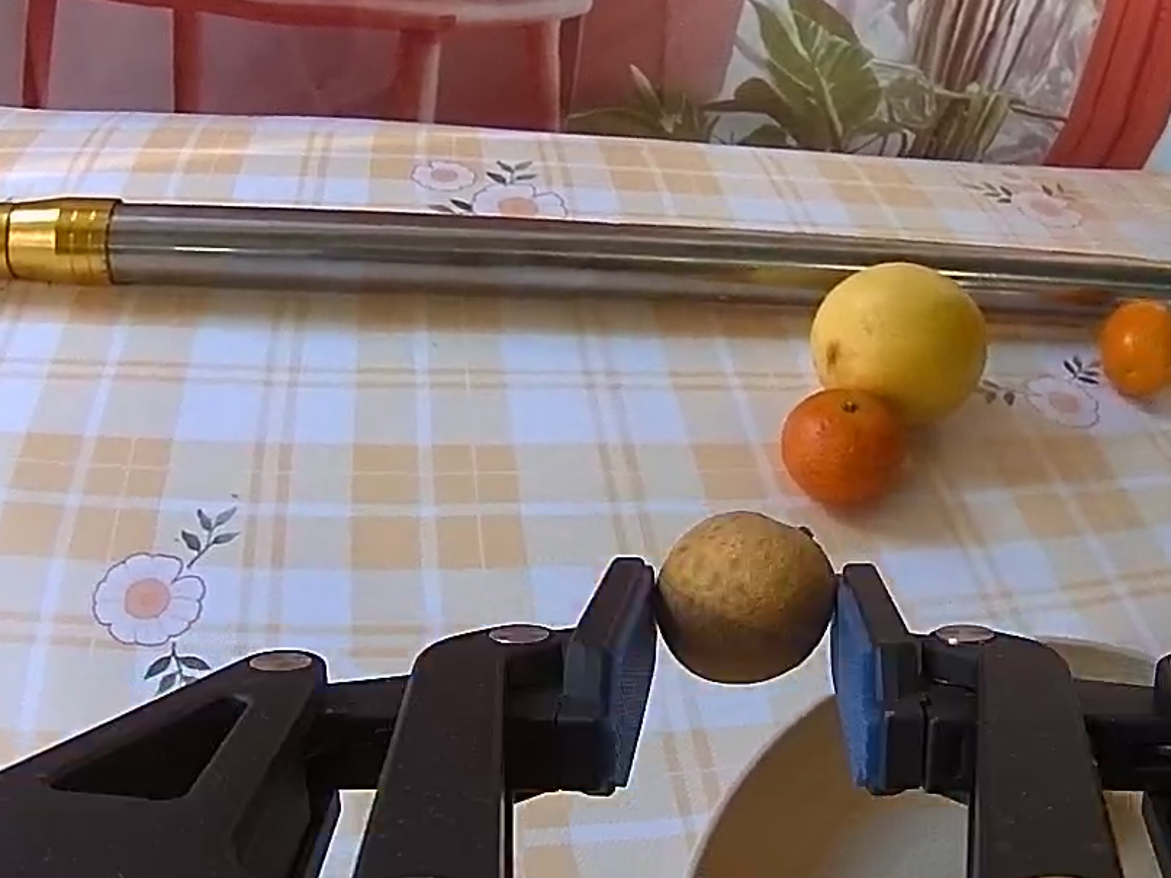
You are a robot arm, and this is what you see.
Does the small orange at (840, 437) miss out on being the more distant of it and the small brown round fruit at (743, 581) from the lens?
Answer:
no
Suppose a sound pulse were emitted from the camera. Which would it hit later, the small brown round fruit at (743, 581) or the lemon at (897, 333)?
Answer:
the lemon
Which side of centre would the long metal pole at (42, 241) appear on in a copy of this photo wrongly mirrored left-to-right twice, left or right?
Answer:
left
To correct an aim that landed on the long metal pole at (42, 241) when the lemon at (897, 333) was the target, which way in the image should it move, right or left?
Answer:
right
